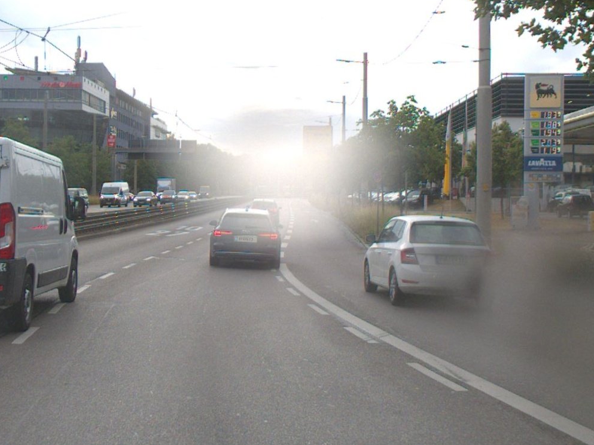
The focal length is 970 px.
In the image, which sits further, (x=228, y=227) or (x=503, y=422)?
(x=228, y=227)

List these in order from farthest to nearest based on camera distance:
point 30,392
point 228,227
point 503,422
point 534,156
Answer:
point 534,156
point 228,227
point 30,392
point 503,422

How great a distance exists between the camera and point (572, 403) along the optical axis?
8340mm

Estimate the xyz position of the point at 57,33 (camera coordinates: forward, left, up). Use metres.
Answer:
(32.73, 8.29, 6.26)

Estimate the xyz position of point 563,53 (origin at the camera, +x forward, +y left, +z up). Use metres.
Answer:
(15.42, -4.16, 2.53)

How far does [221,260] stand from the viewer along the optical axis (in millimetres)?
23246

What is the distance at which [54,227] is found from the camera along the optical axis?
12593mm

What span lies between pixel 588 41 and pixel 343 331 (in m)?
5.59

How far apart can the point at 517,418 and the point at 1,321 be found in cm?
567

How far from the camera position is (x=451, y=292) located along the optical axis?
49.8ft

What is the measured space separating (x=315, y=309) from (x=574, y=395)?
7293 millimetres

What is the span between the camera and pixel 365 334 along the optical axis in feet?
41.4

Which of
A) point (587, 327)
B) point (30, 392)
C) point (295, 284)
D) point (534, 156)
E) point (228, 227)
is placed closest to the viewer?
point (30, 392)

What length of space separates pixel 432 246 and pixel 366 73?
54.0 m

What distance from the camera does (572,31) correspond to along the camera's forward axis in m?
15.2

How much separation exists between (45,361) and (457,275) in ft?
24.5

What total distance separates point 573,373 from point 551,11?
555 cm

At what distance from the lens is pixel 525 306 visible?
1759 cm

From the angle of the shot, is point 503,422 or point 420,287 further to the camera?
point 420,287

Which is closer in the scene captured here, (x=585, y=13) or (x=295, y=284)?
(x=585, y=13)

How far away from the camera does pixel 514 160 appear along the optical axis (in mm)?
51541

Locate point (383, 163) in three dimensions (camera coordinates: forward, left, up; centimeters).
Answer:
(4238, -374, 246)

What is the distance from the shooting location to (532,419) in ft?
24.8
